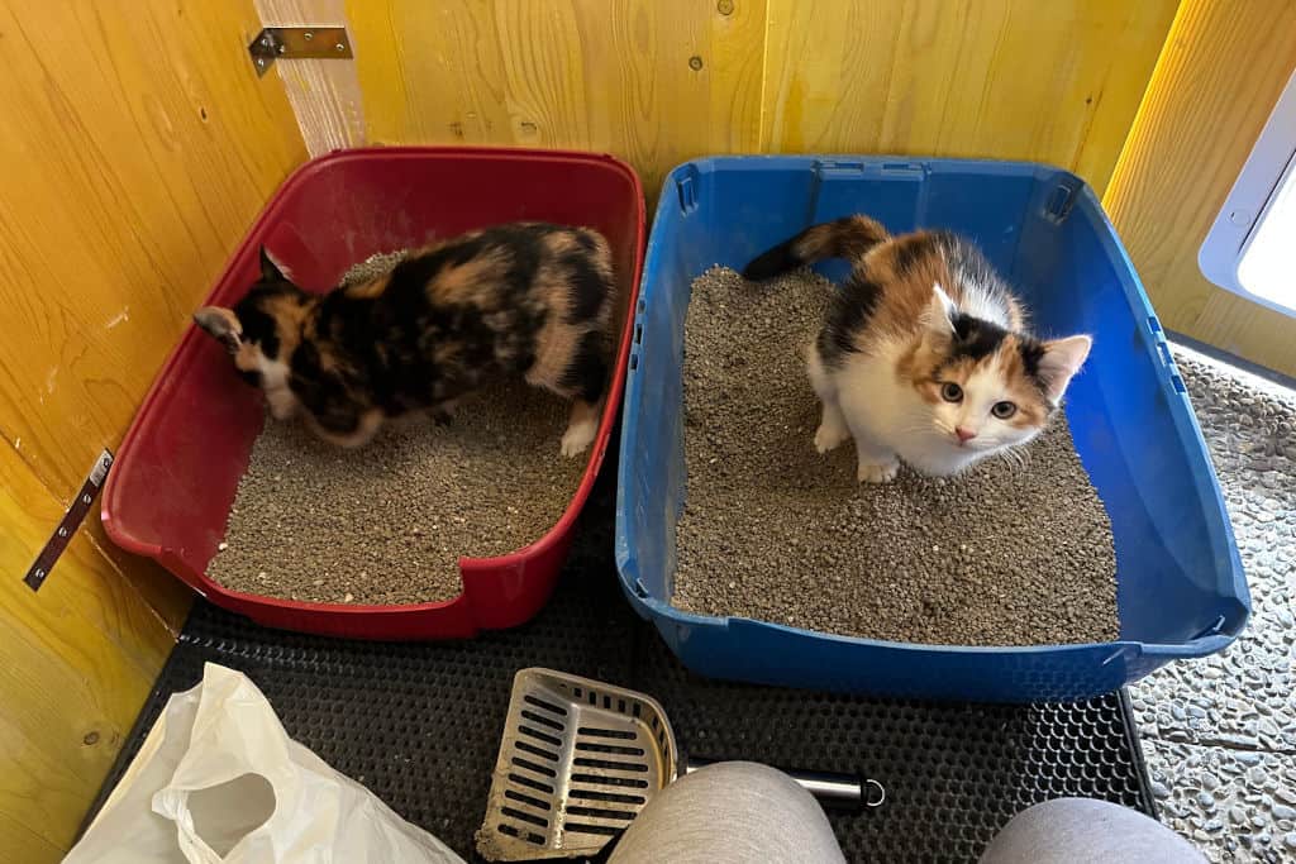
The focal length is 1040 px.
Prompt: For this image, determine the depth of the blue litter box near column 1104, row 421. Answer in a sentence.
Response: From the lens, the blue litter box near column 1104, row 421 is about 70.8 centimeters away.

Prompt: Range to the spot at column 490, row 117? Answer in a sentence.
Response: From the viewpoint of this photo, the spot at column 490, row 117 is 78.7 centimeters away.

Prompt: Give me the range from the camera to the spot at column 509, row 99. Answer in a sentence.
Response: The camera is separated from the spot at column 509, row 99 by 77.2 centimeters.

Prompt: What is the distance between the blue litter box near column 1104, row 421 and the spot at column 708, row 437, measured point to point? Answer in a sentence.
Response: A straight line from the blue litter box near column 1104, row 421 to the spot at column 708, row 437 would be 27.0 centimeters long.

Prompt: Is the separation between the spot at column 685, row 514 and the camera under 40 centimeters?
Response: No.

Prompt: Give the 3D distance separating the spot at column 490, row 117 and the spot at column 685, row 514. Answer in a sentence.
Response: The distance from the spot at column 490, row 117 to the spot at column 685, row 514 is 33.7 centimeters.

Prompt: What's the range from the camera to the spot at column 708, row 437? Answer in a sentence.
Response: The distance from the camera to the spot at column 708, row 437 is 74.2 centimeters.

